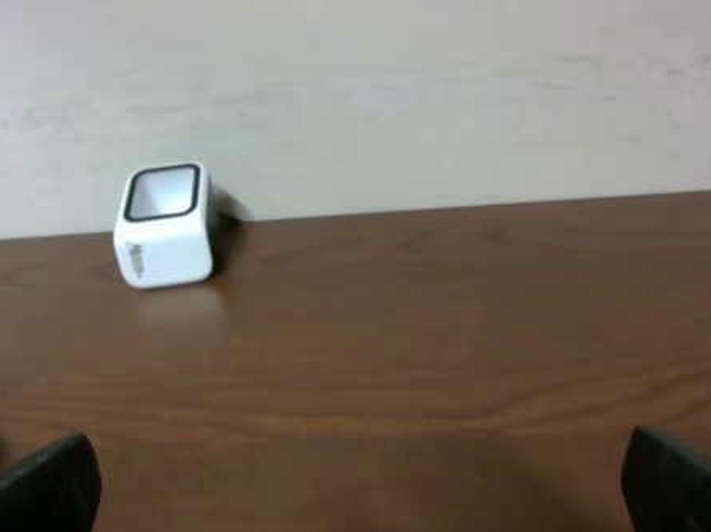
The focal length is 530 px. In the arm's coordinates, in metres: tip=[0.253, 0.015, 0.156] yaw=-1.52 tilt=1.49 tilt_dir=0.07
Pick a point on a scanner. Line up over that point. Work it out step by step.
Scanner: pixel (165, 226)
Going straight down, the gripper lands: below the image
Gap right in the image ≈ -0.187 m
Gap up in the image ≈ 0.374 m
Image right, in the arm's axes = (cos(yaw), sin(yaw)) = (cos(-1.52), sin(-1.52)) = (0.051, -0.999)
Image up, in the arm's axes = (-sin(yaw), cos(yaw)) = (0.999, 0.051)
Move = gap right × image right + gap up × image up = -0.187 × (0.051, -0.999) + 0.374 × (0.999, 0.051) = (0.364, 0.206) m
Target = tip + move = (0.253, 0.015) + (0.364, 0.206) = (0.617, 0.221) m
Length of the move = √(0.364² + 0.206²) = 0.418 m
Lined up to begin with (within 0.02 m)? 0.418 ≥ 0.02, so no
